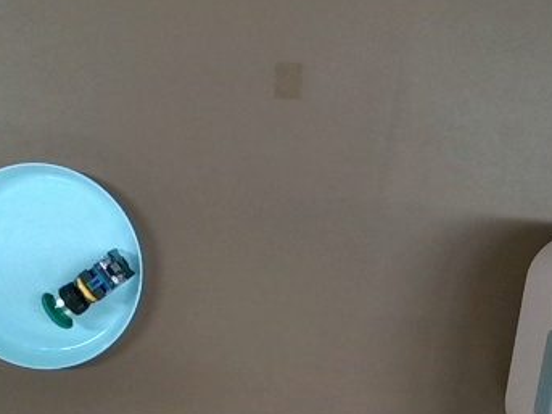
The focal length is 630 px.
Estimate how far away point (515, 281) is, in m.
0.554
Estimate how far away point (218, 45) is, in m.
0.533
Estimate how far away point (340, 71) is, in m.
0.532
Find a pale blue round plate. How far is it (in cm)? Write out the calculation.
Location: (32, 223)
Opposite edges: (41, 163), (41, 368)
Apparent size = 368 - 163 = 205 px
Actual size ~ 18.4 cm
Depth = focal length * actual size / apparent size = 630 * 18.4 / 205 = 56.5 cm
